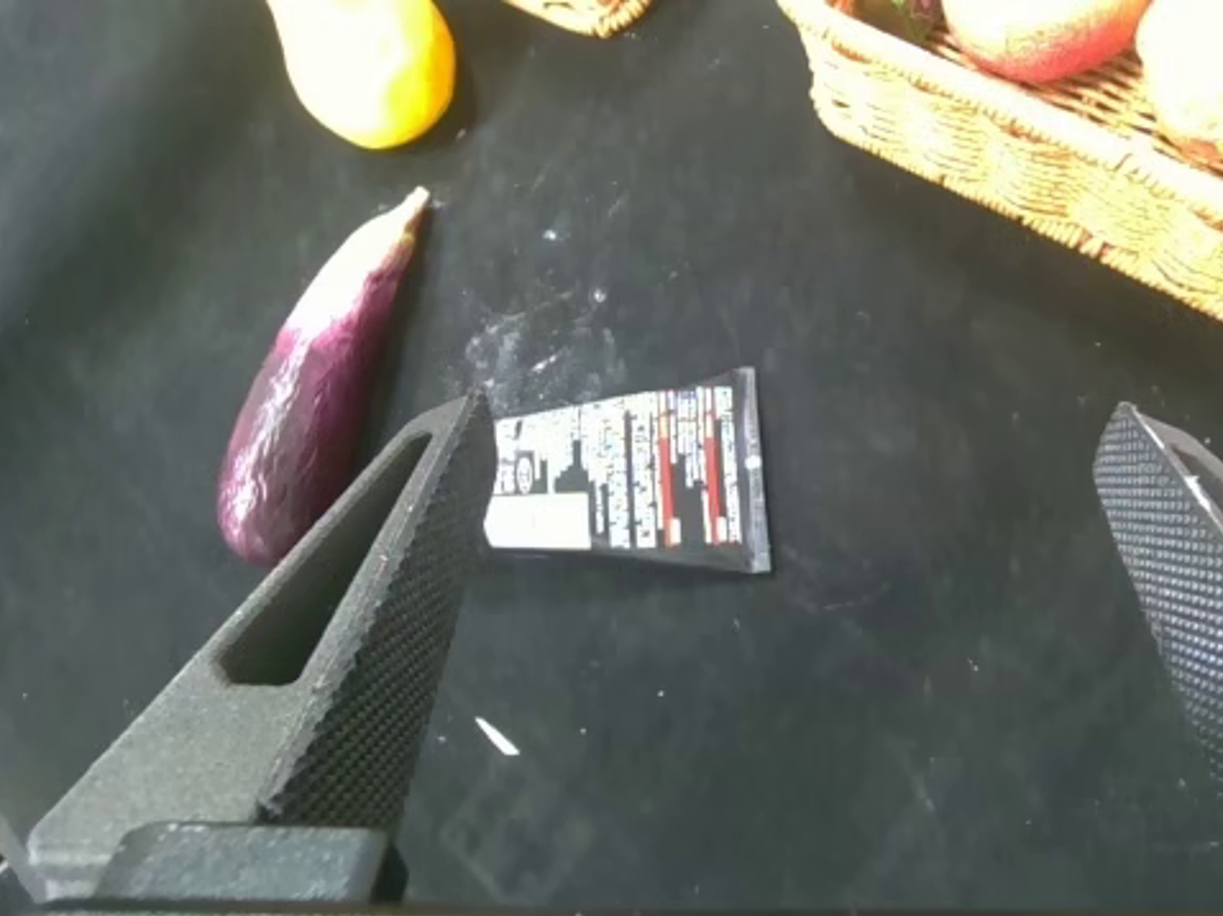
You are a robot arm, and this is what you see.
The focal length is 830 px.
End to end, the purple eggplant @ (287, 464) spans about 145 mm.
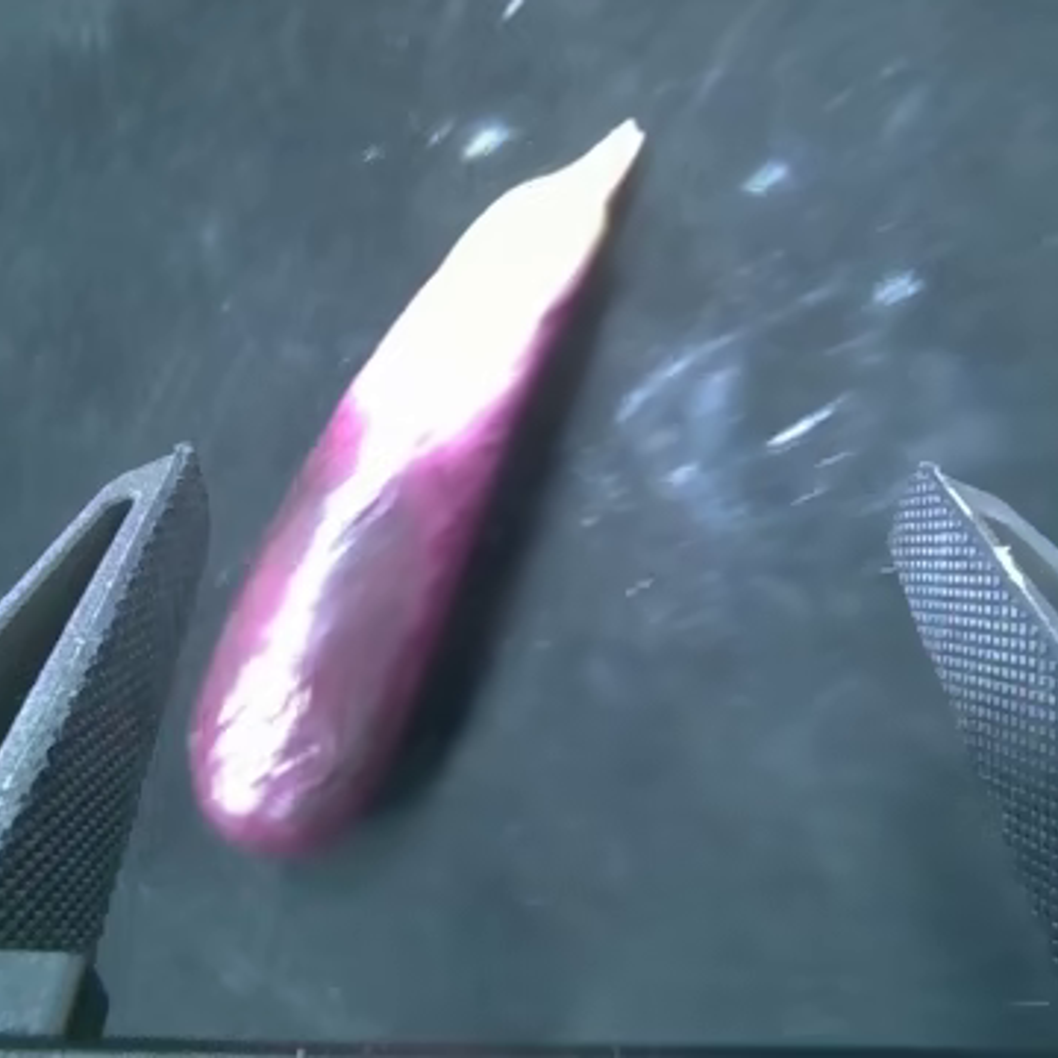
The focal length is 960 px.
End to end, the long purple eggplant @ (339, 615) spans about 152 mm.
